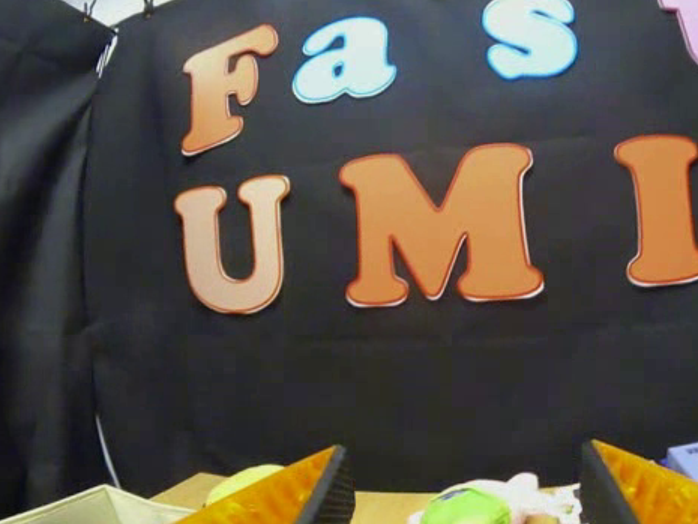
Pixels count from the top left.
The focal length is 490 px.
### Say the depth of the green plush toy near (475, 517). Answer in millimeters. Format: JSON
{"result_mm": 497}

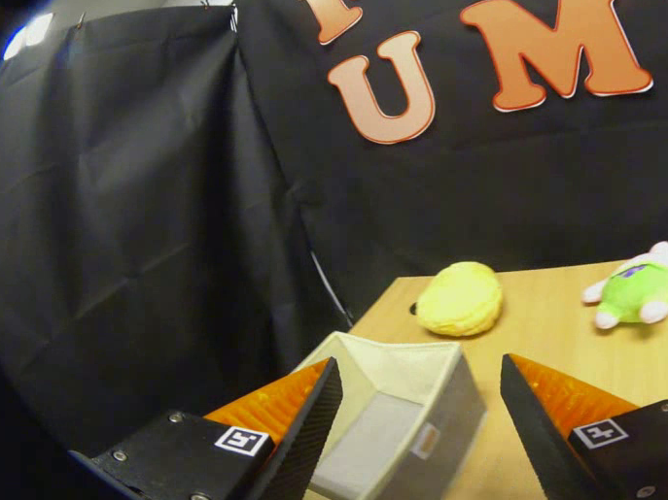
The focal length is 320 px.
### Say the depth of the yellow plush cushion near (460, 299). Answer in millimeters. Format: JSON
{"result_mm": 494}

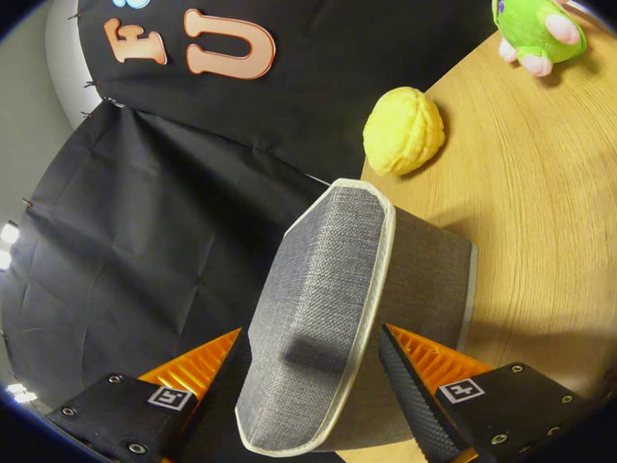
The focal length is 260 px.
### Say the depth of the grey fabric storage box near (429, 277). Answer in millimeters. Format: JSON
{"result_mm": 200}

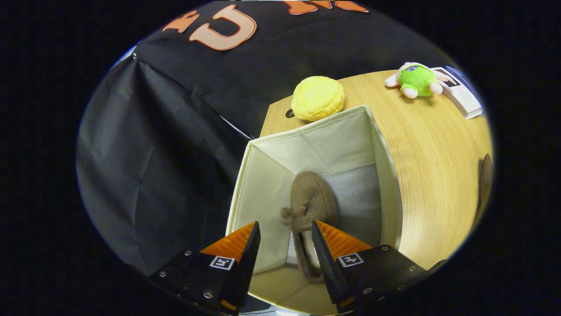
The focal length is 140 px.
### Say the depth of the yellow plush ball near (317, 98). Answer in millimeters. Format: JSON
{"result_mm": 304}

